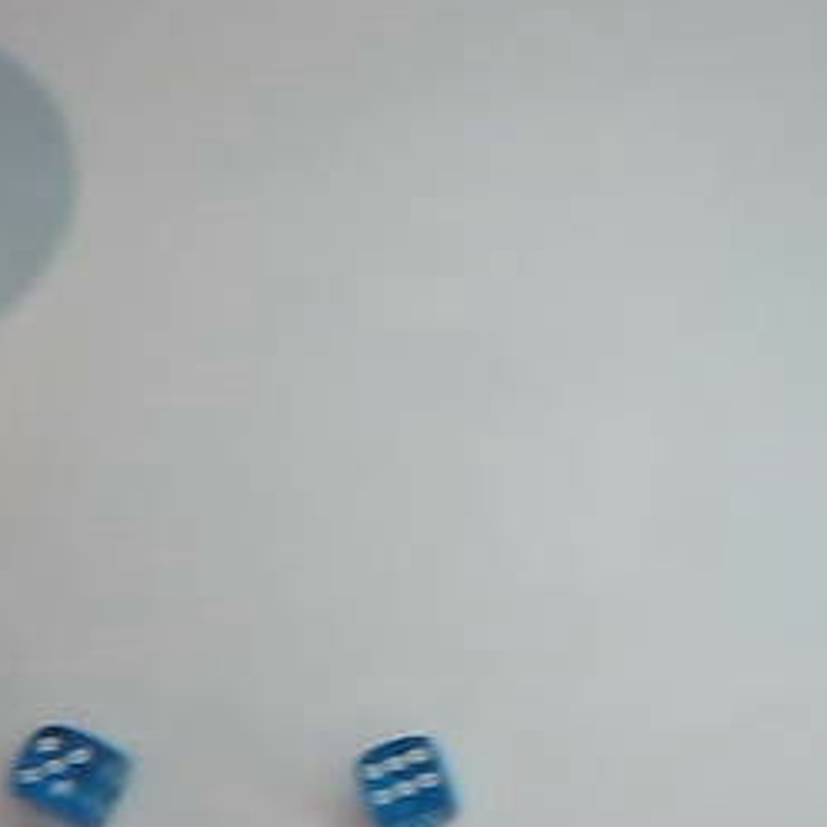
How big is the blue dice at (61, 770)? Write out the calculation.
Actual size ≈ 1.5 cm
Endpoints: (20, 750), (119, 799)
Size in the image = sqrt((119 - 20)^2 + (799 - 750)^2) = 110 px
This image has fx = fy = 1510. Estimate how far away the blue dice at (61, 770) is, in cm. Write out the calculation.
Distance from the camera = focal length * actual size / size in the image = 1510 * 1.5 / 110 = 20.6 cm
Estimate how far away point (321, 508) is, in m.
0.245
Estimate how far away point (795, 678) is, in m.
0.235
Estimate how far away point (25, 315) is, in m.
0.260
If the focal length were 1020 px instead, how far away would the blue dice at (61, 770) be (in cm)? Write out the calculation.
Distance from the camera = focal length * actual size / size in the image = 1020 * 1.5 / 110 = 13.9 cm
